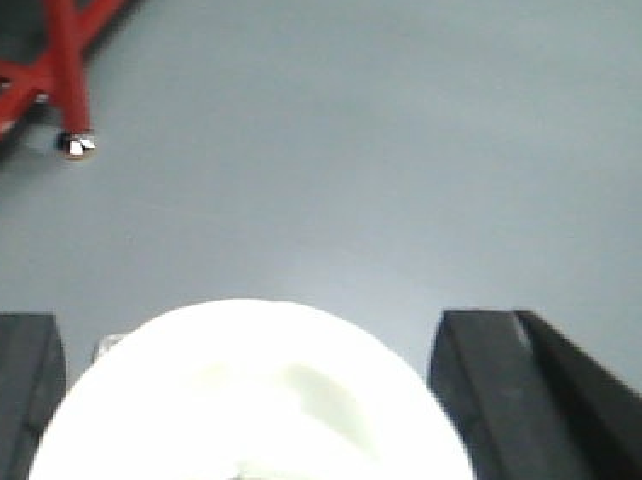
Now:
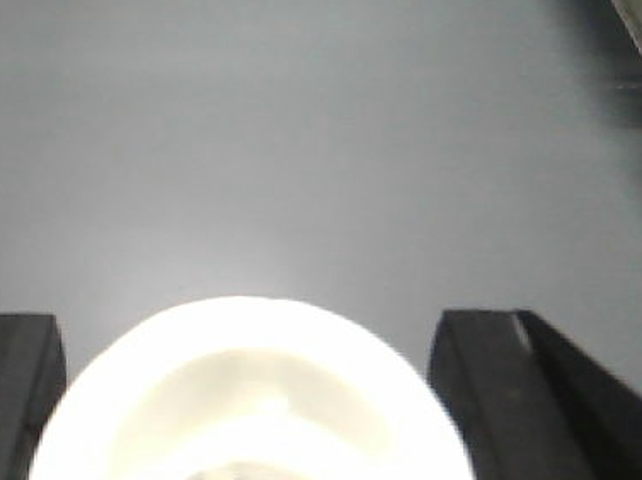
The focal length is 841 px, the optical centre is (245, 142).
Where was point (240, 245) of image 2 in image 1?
[349, 270]
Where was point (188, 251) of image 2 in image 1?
[295, 268]
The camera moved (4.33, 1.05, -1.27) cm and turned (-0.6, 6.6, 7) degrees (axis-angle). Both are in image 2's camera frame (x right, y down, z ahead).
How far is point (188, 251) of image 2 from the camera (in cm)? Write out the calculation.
In image 1: (295, 268)
Lens distortion: small
With the camera's turn undone = (295, 268) rotated by (0.6, -6.6, -7) degrees = (213, 258)
Parallax in x = 213 − 188 = 25 px
Pixels from centre = 213 − 245 = -32 px
Depth = (focal length × move right − pixels from centre × move ahead) ÷ parallax = (841 × 4.33 − (-32) × (-1.27)) ÷ 25 = (3641.53 − 40.64) ÷ 25 = 3600.89 ÷ 25 = 144.0 cm
